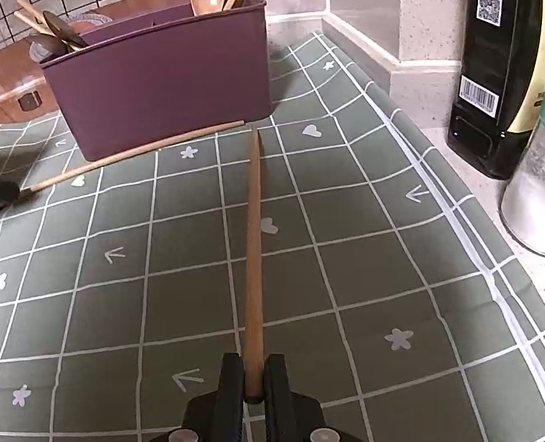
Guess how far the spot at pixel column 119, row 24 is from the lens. Approx. 11.7 in
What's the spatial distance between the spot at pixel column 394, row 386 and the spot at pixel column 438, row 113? Approx. 9.3 in
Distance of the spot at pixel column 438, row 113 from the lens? Approx. 11.4 in
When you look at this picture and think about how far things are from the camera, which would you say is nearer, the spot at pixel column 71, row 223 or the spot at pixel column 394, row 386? The spot at pixel column 394, row 386
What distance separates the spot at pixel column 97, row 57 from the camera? Approx. 9.8 in
